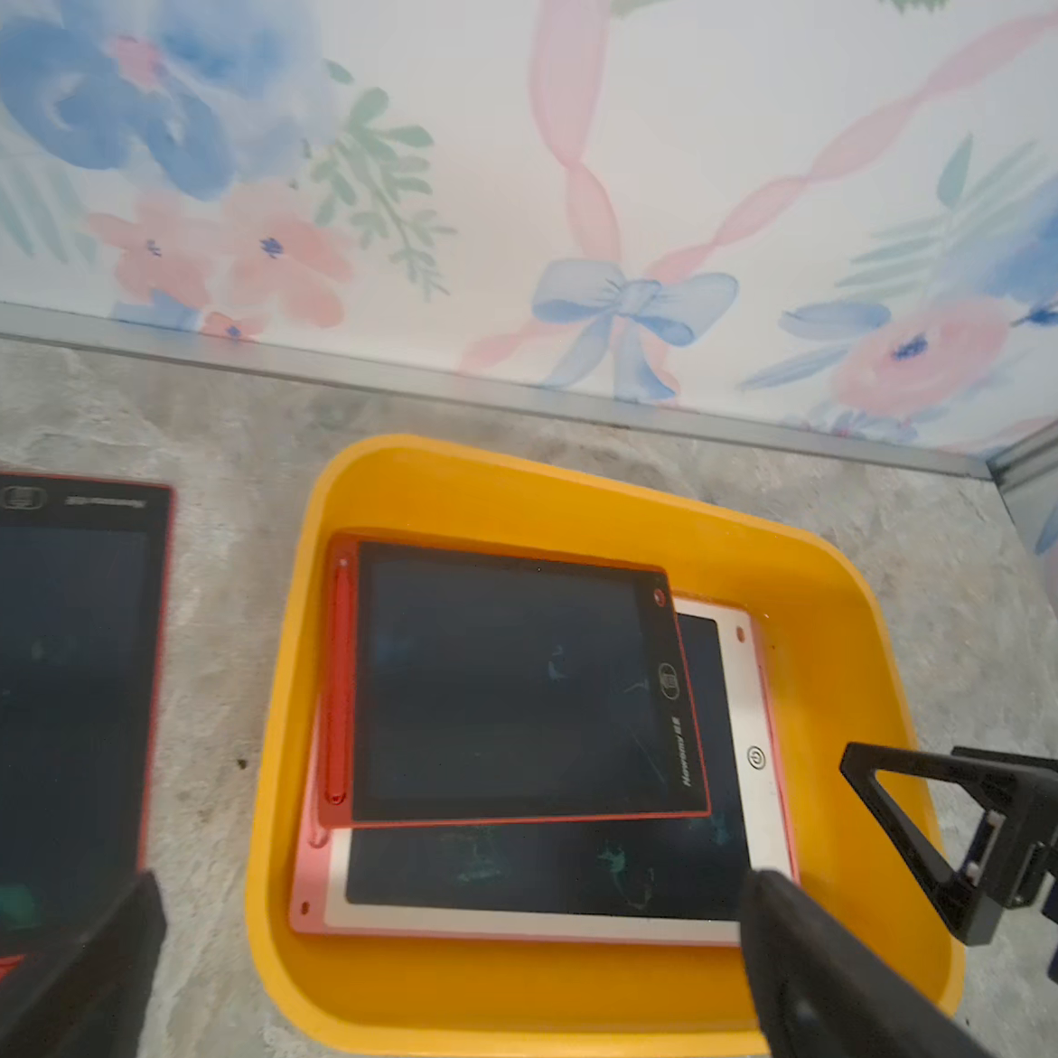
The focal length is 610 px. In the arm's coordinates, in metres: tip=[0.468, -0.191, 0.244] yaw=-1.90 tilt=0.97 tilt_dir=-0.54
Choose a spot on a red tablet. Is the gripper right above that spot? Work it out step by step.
Red tablet: pixel (510, 702)
Where the gripper would land: (312, 888)
Offset right in the picture ≈ 0.099 m
Offset up in the picture ≈ 0.087 m
Picture right, in the arm's axes = (cos(yaw), sin(yaw)) = (cos(-1.90), sin(-1.90)) = (-0.323, -0.946)
Picture up, in the arm's axes = (-sin(yaw), cos(yaw)) = (0.946, -0.323)
Move = offset right × picture right + offset up × picture up = 0.099 × (-0.323, -0.946) + 0.087 × (0.946, -0.323) = (0.050, -0.122) m
Target = tip + move = (0.468, -0.191) + (0.050, -0.122) = (0.518, -0.313) m
Length of the move = √(0.050² + (-0.122)²) = 0.132 m
Lined up (within 0.02 m)? 0.132 ≥ 0.02, so no
